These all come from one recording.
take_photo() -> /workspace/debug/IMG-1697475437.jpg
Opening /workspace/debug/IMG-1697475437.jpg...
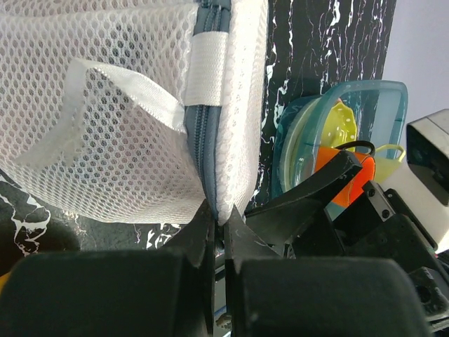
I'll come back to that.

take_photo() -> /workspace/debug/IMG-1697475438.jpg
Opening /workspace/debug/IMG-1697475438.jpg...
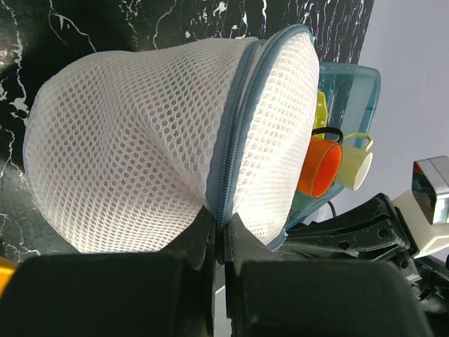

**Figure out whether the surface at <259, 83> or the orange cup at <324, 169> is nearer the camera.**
surface at <259, 83>

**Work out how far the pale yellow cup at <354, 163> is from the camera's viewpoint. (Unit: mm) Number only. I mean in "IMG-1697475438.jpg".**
520

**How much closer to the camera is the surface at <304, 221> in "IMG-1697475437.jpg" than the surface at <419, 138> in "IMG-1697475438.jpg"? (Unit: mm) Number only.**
391

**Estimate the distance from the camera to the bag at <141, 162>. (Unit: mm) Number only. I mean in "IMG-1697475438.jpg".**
154

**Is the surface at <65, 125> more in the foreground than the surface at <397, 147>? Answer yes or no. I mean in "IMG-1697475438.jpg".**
yes

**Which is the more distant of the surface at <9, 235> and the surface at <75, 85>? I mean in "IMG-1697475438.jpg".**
surface at <9, 235>

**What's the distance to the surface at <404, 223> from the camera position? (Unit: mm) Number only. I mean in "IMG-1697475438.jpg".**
238

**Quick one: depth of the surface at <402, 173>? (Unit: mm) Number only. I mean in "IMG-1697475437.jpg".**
184

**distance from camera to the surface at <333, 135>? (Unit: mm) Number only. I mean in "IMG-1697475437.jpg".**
503

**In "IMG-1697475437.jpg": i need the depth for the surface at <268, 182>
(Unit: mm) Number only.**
439

